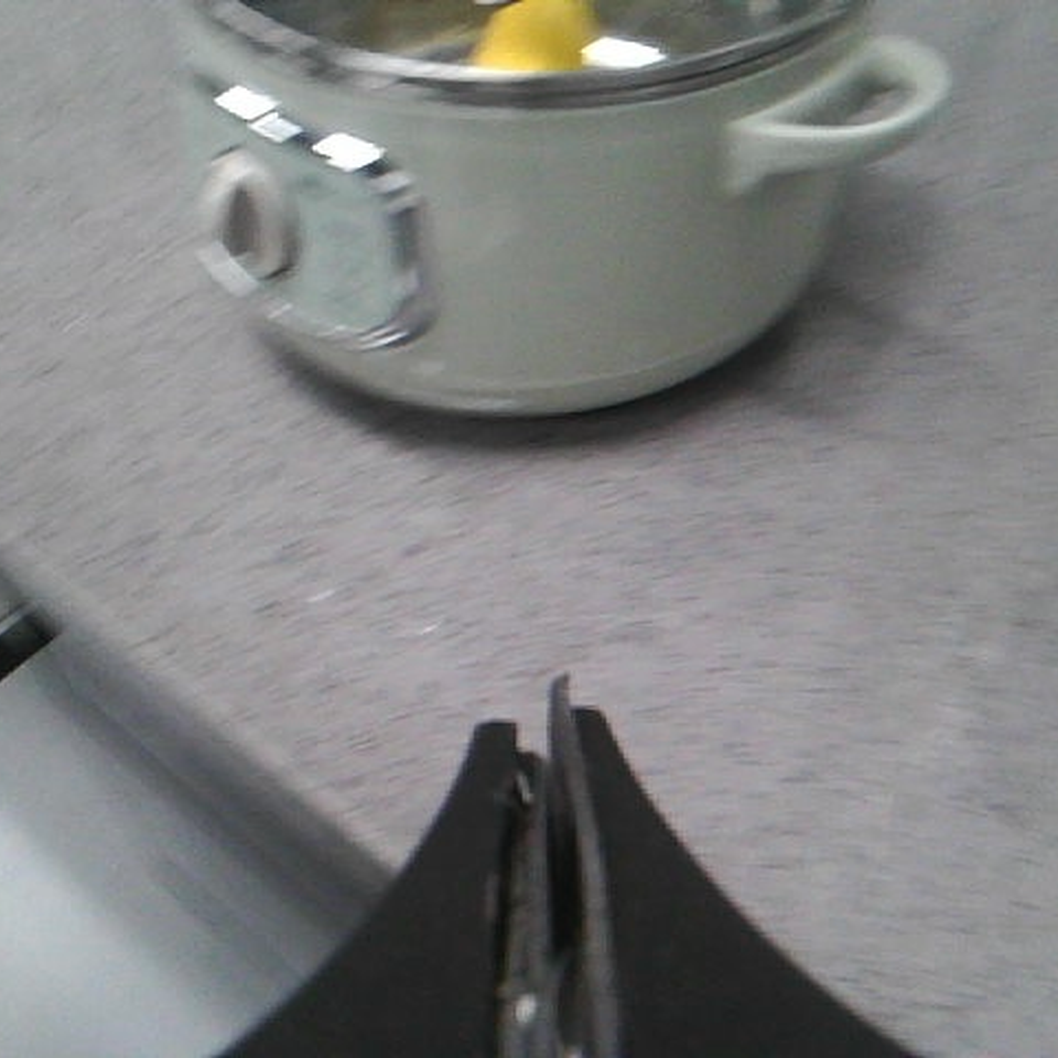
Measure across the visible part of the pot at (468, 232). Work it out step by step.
True size ~ 21.9 cm
Opposite edges: (199, 207), (836, 207)
Apparent size = 836 - 199 = 637 px
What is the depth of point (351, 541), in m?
0.373
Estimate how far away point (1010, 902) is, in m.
0.290
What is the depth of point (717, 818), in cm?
30.6
